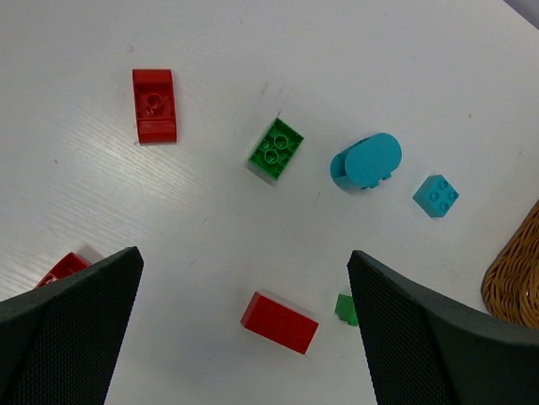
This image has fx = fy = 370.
1. Hey, how would you shift the small teal brick near (437, 195) so it ends up where the rounded teal brick near (364, 162) is? Use the camera's left/right, up/down and forward/back.
8.3cm to the left / 2.9cm up / 3.5cm back
2. Toward the red brick near (154, 118), does the small green brick near (344, 308) need to move up or down in the image?
up
3. quick one: does the red brick near (154, 118) move right or left to get to the small teal brick near (437, 195)?
right
4. To put the small green brick near (344, 308) where the red brick near (154, 118) is, should it go right or left in the photo?
left
